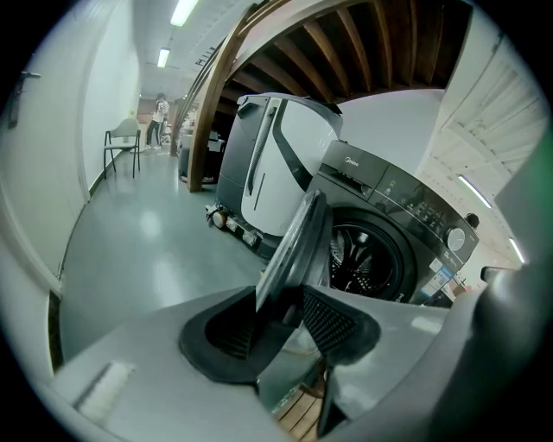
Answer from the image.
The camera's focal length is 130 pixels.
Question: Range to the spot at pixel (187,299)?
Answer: 21.5 inches

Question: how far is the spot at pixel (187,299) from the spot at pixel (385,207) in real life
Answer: 36.5 inches

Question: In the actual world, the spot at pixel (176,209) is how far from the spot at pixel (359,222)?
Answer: 55.0 inches

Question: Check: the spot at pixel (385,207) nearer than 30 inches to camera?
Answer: yep

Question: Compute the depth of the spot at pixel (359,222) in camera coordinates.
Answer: 14.5 inches

